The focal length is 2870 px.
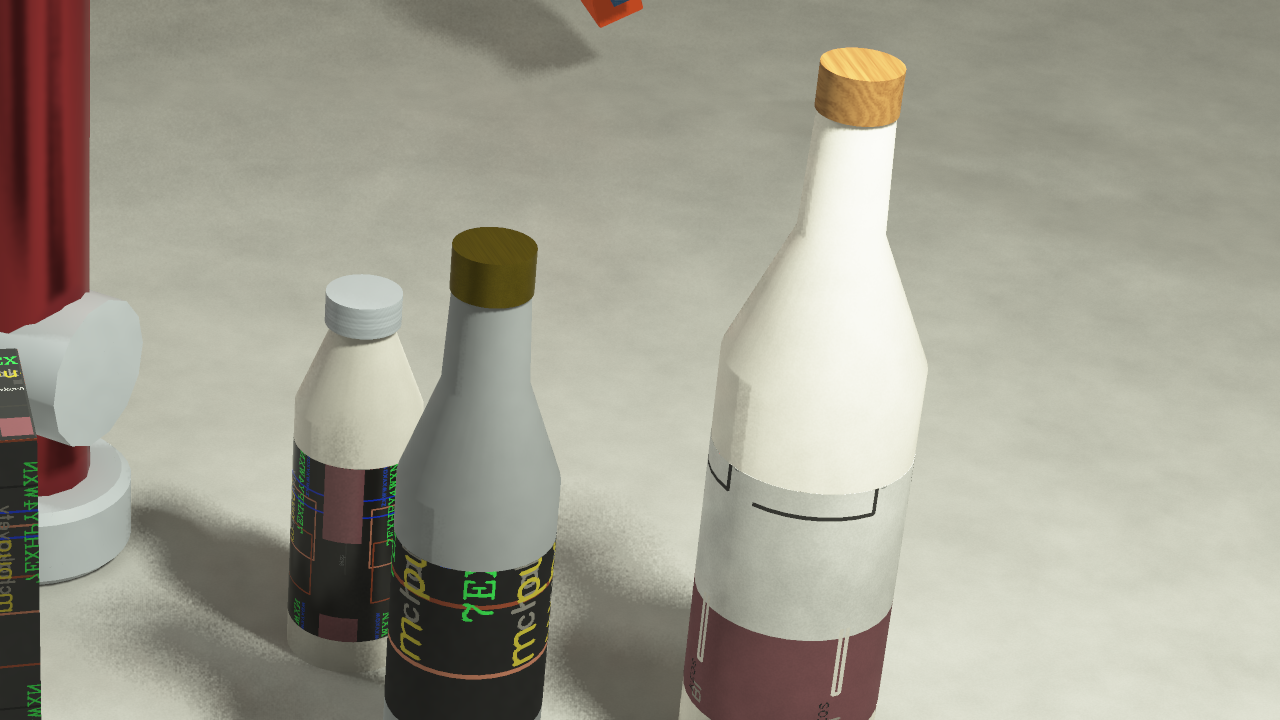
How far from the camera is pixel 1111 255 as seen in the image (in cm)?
158.0

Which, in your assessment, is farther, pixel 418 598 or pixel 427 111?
pixel 427 111

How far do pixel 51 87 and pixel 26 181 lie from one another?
4.1 centimetres

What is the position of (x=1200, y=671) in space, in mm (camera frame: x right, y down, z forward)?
(239, 133, 1223)

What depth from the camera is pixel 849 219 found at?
1003 mm

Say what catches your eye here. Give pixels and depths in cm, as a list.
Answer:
- bottle [812,438]: 101.9 cm

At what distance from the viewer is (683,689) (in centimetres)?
111.2

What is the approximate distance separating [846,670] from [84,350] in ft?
1.111

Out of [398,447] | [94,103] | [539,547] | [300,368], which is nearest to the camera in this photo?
[539,547]

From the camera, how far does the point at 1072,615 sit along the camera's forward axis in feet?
4.110

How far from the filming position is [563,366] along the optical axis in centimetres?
141.3

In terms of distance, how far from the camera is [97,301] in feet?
3.838

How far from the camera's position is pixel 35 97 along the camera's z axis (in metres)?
1.114

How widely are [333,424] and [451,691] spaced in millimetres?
125

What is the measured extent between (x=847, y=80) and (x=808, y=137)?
70.8cm

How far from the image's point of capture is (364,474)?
1.123m

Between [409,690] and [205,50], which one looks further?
[205,50]

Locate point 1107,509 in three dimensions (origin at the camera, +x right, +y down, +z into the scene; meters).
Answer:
(0.218, 0.070, 1.336)
